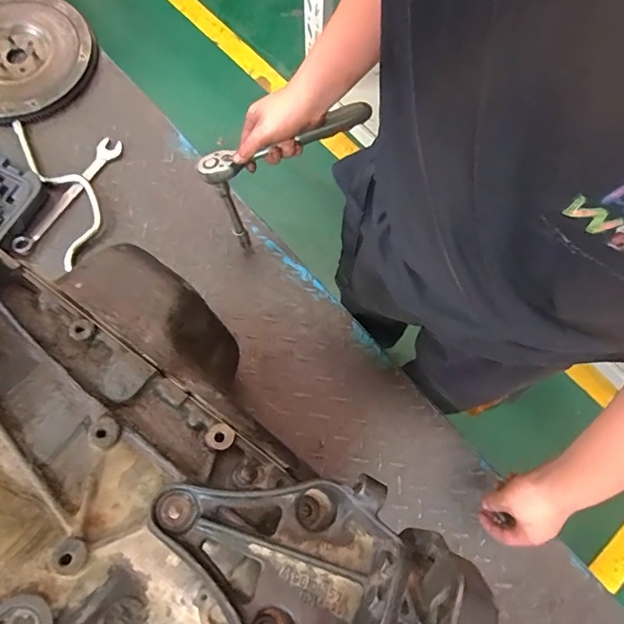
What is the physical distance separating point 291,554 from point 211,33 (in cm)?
189.9

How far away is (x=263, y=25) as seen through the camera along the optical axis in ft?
6.082

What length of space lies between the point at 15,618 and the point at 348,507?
275 mm

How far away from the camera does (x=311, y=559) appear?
1.167 feet

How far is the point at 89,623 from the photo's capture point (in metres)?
0.381

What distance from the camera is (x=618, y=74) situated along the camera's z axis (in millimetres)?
192

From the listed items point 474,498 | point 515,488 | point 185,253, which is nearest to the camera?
point 515,488

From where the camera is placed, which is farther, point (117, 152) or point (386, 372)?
point (117, 152)

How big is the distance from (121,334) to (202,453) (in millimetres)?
146

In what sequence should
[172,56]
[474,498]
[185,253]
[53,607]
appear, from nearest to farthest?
[53,607], [474,498], [185,253], [172,56]

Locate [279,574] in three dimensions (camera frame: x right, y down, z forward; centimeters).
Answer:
(-2.4, 19.7, 35.3)

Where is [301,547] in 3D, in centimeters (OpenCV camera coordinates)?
(-0.7, 18.2, 36.4)

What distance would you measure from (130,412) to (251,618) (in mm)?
197

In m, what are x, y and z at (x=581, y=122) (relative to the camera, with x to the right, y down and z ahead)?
(0.131, -0.092, 0.217)

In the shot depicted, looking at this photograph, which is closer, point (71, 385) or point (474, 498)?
point (71, 385)

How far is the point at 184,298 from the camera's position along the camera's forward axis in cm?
51.9

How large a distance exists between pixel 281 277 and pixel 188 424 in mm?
356

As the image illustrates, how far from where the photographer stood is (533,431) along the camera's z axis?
1336 mm

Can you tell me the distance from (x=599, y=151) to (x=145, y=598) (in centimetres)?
46.3

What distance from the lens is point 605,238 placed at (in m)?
0.259

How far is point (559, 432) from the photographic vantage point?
131.0cm

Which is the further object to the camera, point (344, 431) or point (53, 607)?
point (344, 431)

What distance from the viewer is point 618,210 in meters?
0.239
